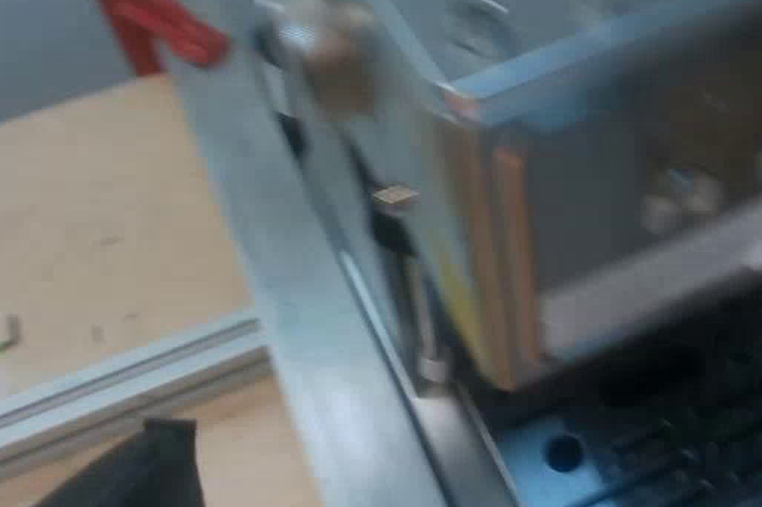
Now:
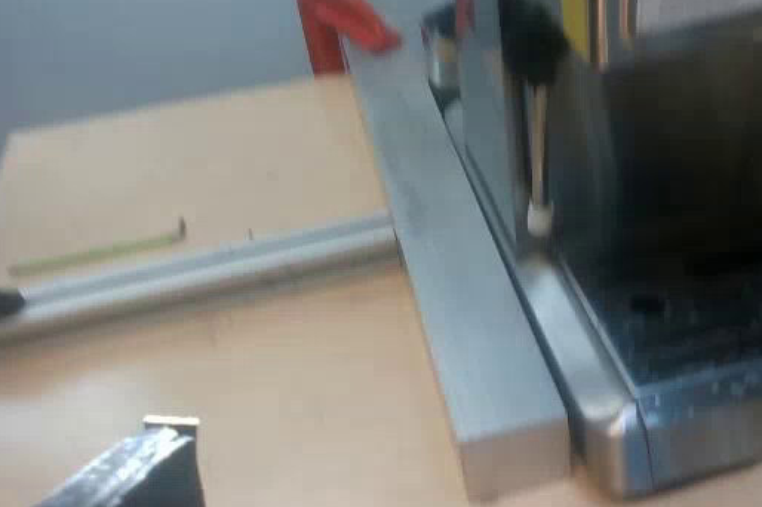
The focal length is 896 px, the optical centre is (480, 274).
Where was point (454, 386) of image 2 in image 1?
out of view
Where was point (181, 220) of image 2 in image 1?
[10, 318]
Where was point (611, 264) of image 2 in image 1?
[516, 395]
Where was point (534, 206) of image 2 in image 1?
[427, 358]
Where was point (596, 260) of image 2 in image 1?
[499, 390]
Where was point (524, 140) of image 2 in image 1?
[405, 297]
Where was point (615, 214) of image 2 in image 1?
hidden
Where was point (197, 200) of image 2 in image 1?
[26, 287]
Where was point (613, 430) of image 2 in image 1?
out of view
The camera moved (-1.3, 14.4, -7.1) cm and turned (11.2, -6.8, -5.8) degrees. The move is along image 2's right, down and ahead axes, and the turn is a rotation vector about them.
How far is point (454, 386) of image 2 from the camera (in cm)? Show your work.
Same point in image 1: out of view, so can't triangulate
Depth by eye ≈ 41.8 cm
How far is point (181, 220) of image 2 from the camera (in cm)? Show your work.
Same point in image 1: (10, 318)
Lens distortion: small
With the camera's turn undone = (10, 318) rotated by (-11.2, 6.8, 5.8) degrees = (119, 448)
Disparity in y = 448 - 220 = 228 px
Pixels from centre = 448 - 274 = 174 px
Depth = (focal length * move down - pixels from centre * move ahead) / disparity = (896 * 14.4 - 174 * (-7.1)) / 228 = (12902.4 - (-1235.4)) / 228 = 14137.8 / 228 = 62.0 cm
